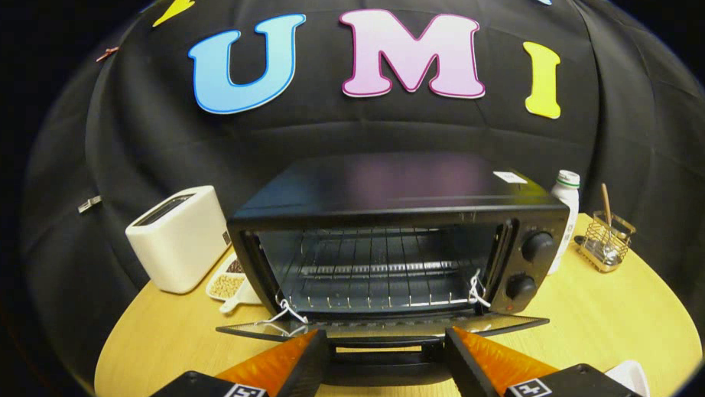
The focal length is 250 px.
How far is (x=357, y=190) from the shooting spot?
0.227 m

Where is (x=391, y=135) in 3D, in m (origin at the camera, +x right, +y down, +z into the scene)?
(0.091, -0.180, 0.591)

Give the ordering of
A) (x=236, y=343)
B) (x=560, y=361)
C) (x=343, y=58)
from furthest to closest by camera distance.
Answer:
(x=343, y=58), (x=236, y=343), (x=560, y=361)

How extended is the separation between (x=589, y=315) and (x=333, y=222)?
0.391 m

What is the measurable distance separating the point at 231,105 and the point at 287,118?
0.165 m

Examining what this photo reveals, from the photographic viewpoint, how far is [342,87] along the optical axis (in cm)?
54.2

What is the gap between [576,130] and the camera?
0.561 metres

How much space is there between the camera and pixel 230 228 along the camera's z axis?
199 mm

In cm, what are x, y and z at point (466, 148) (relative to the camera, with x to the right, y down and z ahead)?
(29.3, -16.1, 60.0)

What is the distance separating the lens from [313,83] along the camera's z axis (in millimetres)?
537

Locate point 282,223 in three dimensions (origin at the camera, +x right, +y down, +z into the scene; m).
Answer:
(-0.056, 0.021, 0.193)

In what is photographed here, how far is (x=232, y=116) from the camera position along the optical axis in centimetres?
55.7

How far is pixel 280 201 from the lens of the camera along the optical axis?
0.734ft

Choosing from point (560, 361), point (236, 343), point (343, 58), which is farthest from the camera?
point (343, 58)

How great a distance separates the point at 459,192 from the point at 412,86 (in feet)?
1.491

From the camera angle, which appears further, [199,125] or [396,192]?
[199,125]

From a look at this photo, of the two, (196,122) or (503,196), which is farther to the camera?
(196,122)

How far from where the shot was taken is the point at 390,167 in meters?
0.300

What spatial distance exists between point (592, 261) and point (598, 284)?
0.079m

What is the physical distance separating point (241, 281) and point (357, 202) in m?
0.283

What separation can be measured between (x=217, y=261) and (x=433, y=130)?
1.993 ft

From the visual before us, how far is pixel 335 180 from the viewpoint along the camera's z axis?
0.264 meters
